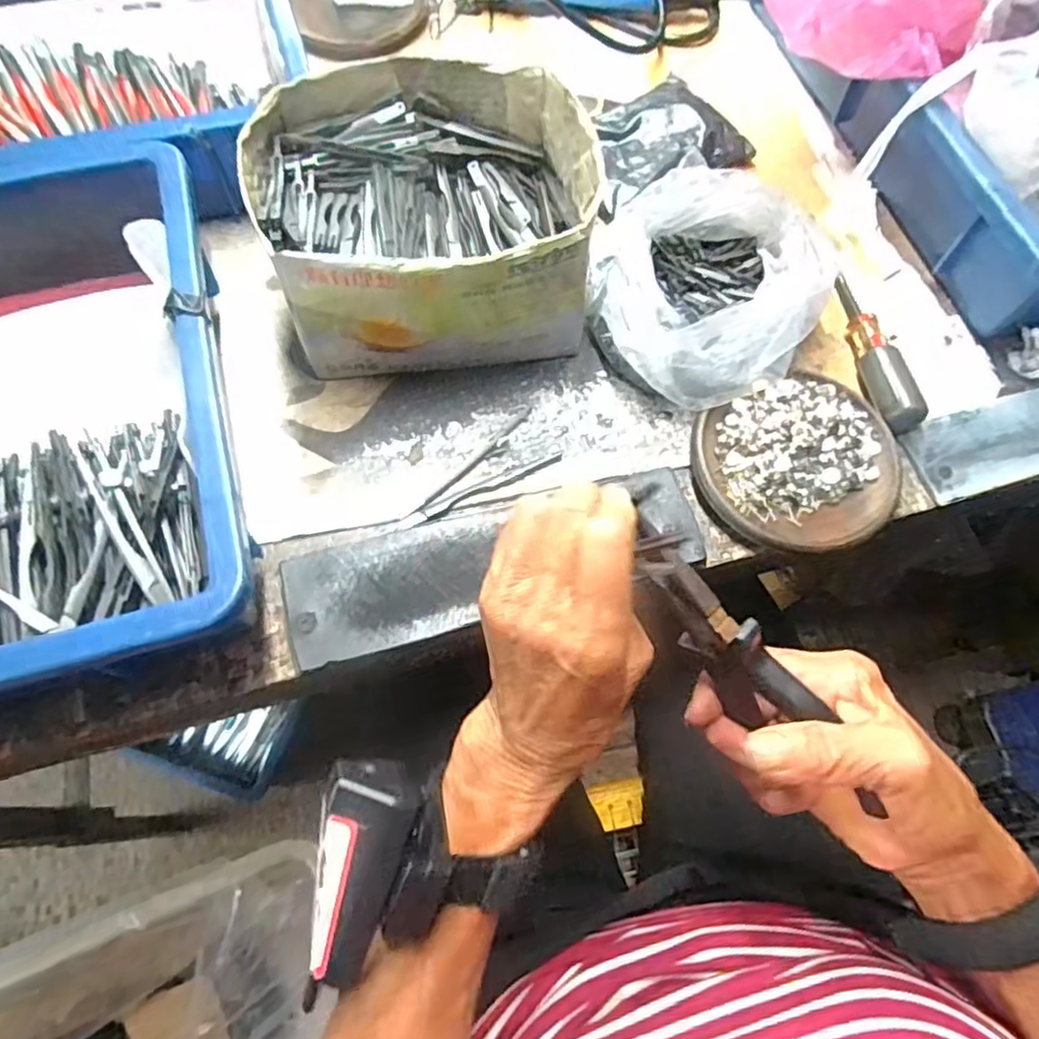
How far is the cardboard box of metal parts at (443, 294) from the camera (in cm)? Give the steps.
Edge pixels: (238, 184), (605, 184)
True size ≈ 21.4 cm
Size in pixels = 605 - 238 = 367 px
Focal length ≈ 670 px
Depth = focal length * true size / size in pixels = 670 * 21.4 / 367 = 39.1 cm
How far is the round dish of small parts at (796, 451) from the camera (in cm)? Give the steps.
Edge pixels: (689, 462), (902, 462)
True size ≈ 12.0 cm
Size in pixels = 902 - 689 = 213 px
Depth = focal length * true size / size in pixels = 670 * 12.0 / 213 = 37.7 cm
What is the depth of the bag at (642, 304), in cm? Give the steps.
Edge pixels: (588, 289), (833, 289)
True size ≈ 14.8 cm
Size in pixels = 833 - 588 = 245 px
Depth = focal length * true size / size in pixels = 670 * 14.8 / 245 = 40.5 cm
